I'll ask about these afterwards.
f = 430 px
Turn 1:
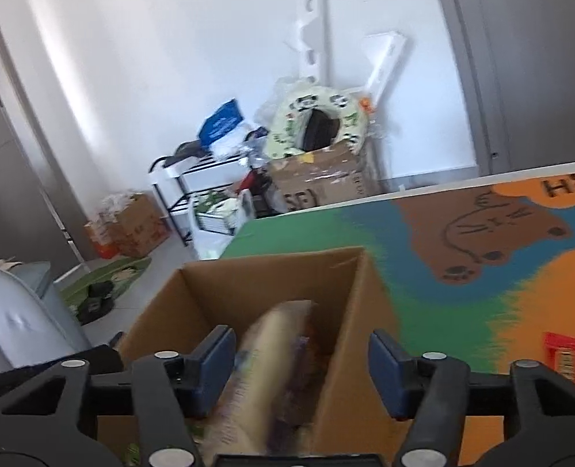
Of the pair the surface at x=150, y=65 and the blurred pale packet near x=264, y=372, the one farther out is the surface at x=150, y=65.
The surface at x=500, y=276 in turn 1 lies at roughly 33.9 cm from the camera.
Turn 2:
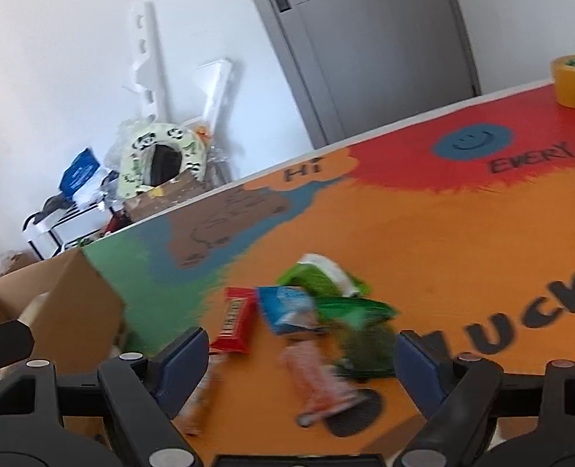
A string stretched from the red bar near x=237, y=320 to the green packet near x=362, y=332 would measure 11.6 cm.
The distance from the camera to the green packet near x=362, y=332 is 23.3 cm.
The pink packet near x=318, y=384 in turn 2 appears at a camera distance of 23.5 cm.
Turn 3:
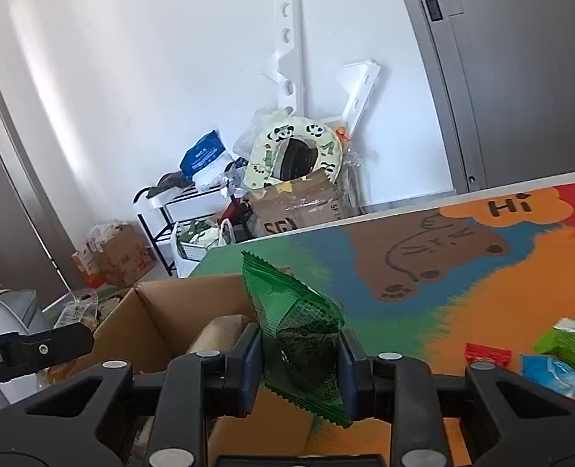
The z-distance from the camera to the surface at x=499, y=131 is 169.4 cm.
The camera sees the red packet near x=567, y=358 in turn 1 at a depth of 22.2 cm.
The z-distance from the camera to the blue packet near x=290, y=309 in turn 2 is 28.8 cm.
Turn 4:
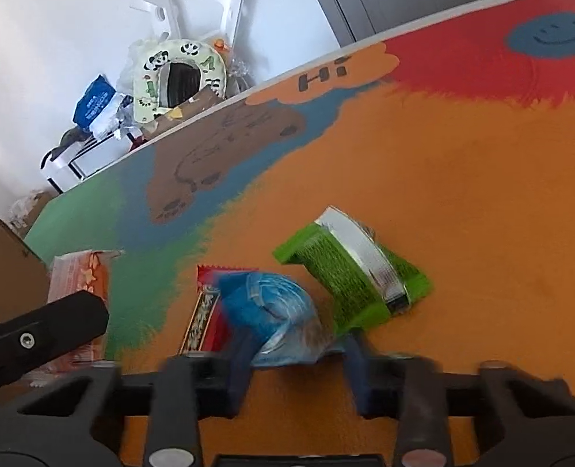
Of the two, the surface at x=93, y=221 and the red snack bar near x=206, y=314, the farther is the surface at x=93, y=221.
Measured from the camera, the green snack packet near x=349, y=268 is 16.6 cm away.
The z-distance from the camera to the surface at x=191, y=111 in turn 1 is 212.8 cm.
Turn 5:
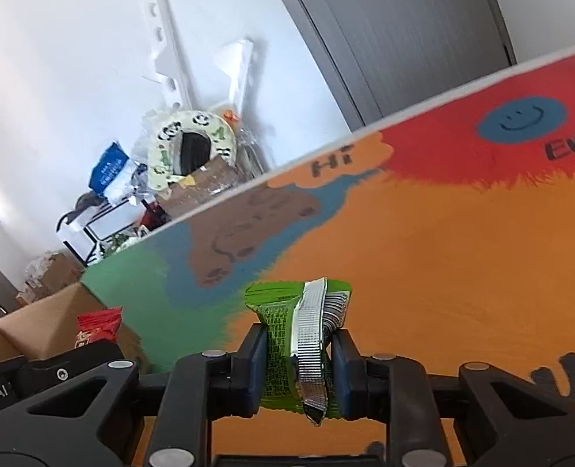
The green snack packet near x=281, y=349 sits 11.7 cm from the camera.
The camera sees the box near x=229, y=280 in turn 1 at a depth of 31.6 cm.
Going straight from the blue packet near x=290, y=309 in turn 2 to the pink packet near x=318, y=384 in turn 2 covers 6.5 cm.
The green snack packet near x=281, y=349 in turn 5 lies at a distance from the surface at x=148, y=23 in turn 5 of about 191.1 cm.
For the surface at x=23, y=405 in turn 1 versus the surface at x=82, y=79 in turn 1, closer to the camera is the surface at x=23, y=405 in turn 1.
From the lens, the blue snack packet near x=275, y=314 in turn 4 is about 14.4 cm away.
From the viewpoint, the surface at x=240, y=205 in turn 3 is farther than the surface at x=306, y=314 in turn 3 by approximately 192.3 cm.
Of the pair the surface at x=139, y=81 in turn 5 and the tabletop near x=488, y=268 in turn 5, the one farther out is the surface at x=139, y=81 in turn 5.
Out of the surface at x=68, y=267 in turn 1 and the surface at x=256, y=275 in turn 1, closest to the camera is the surface at x=256, y=275 in turn 1.
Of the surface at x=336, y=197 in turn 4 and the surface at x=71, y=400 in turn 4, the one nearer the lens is the surface at x=71, y=400 in turn 4.
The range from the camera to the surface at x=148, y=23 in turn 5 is 166.0 cm.
